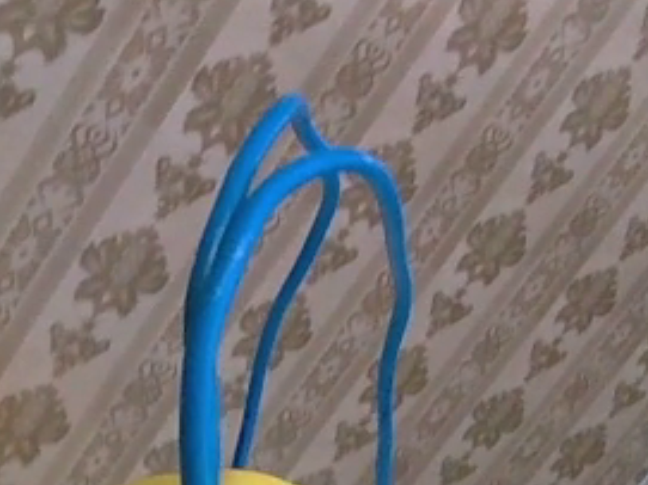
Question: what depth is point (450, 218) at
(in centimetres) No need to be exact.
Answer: Approx. 74 centimetres.

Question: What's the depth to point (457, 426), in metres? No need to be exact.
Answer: Approx. 0.87 metres.

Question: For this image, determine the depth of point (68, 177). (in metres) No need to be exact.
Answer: Approx. 0.56 metres.

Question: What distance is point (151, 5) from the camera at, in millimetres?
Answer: Approx. 532 millimetres.

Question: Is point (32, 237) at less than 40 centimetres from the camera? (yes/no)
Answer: No.

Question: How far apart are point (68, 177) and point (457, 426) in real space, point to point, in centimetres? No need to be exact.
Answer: Approx. 46 centimetres.

